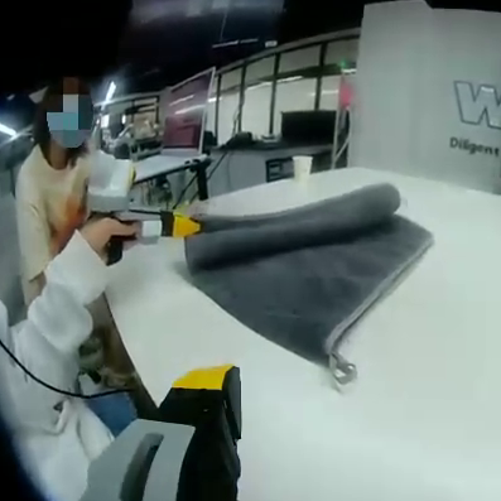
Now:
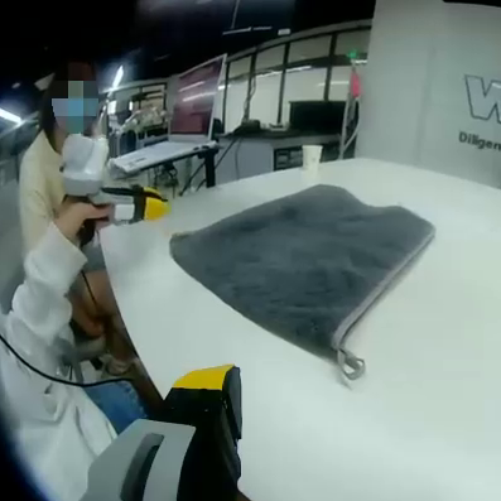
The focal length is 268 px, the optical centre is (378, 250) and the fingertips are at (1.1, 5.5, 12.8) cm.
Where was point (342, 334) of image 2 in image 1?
[334, 339]
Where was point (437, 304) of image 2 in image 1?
[432, 309]
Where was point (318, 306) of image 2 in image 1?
[312, 312]
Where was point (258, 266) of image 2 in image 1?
[254, 275]
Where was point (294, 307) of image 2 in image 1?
[289, 314]
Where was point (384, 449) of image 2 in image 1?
[377, 452]
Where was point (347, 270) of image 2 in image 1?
[343, 277]
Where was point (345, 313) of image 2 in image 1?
[338, 319]
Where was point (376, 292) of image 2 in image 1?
[371, 298]
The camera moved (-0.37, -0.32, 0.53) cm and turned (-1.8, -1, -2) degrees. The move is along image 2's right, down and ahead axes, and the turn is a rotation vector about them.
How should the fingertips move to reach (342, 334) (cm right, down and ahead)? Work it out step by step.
Match in image 1: (334, 339)
Lens distortion: small
Without the rotation = (334, 339) rotated by (1.8, 1, 2) degrees = (336, 328)
Shift in x = 336 - 342 = -6 px, too small to triangulate
Estimated depth ~ 22.9 cm
Right of the camera ~ -3.3 cm
Down from the camera ~ 7.4 cm
From the fingertips = (right, down, depth) - fingertips = (-3.3, 7.4, 22.9) - (1.1, 5.5, 12.8) = (-4.4, 1.9, 10.1) cm
Would closing now pinch that exact spot? no
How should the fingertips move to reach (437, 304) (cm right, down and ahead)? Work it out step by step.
Match in image 1: (432, 309)
Lens distortion: small
Without the rotation = (432, 309) rotated by (1.8, 1, 2) degrees = (435, 302)
Shift in x = 435 - 437 = -2 px, too small to triangulate
Estimated depth ~ 31.4 cm
Right of the camera ~ 7.0 cm
Down from the camera ~ 6.5 cm
From the fingertips = (right, down, depth) - fingertips = (7.0, 6.5, 31.4) - (1.1, 5.5, 12.8) = (5.9, 1.0, 18.6) cm
Would closing now pinch that exact spot? no
